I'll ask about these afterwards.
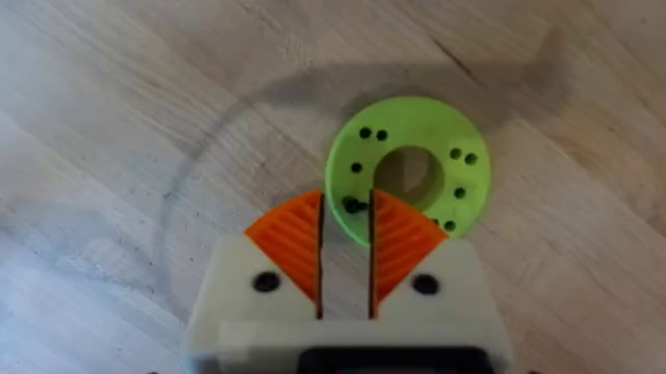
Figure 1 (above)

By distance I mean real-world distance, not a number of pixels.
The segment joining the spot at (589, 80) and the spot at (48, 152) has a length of three hundred fourteen millimetres.
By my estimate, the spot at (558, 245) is two hundred thirty-four millimetres from the camera.
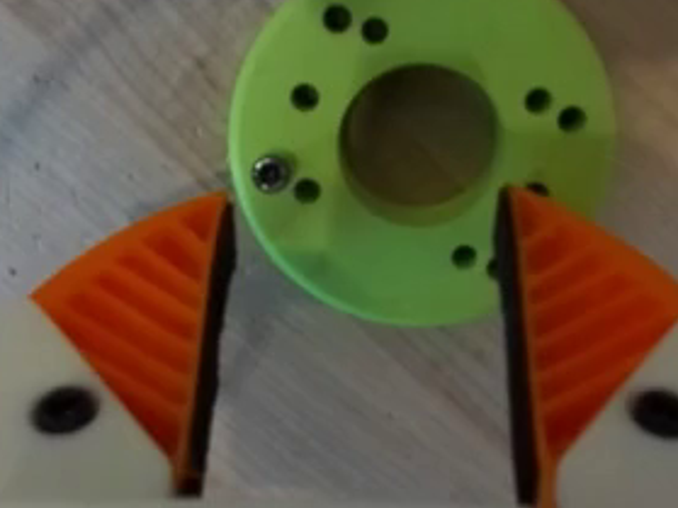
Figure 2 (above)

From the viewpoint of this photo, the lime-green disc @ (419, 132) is two hundred nineteen millimetres away.
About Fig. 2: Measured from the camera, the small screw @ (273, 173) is two hundred five millimetres away.
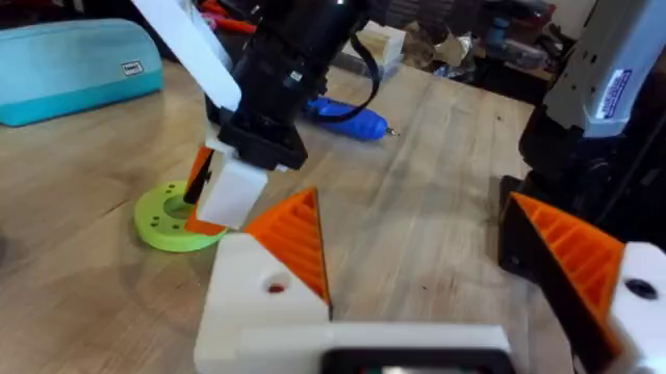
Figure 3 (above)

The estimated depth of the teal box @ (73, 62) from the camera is four hundred seventy-four millimetres.
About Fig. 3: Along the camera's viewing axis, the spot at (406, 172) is five hundred forty-three millimetres out.
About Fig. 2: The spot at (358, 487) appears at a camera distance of two hundred fifty-two millimetres.
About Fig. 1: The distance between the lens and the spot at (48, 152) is two hundred twenty-one millimetres.
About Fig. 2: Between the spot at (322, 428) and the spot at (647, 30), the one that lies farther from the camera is the spot at (322, 428).
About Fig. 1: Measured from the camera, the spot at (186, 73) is two hundred thirteen millimetres away.
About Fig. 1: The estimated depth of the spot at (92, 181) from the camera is two hundred twenty-five millimetres.
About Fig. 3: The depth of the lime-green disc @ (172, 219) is three hundred fifty-four millimetres.
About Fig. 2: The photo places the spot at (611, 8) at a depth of two hundred eleven millimetres.
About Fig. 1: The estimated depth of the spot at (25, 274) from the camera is two hundred thirty-six millimetres.
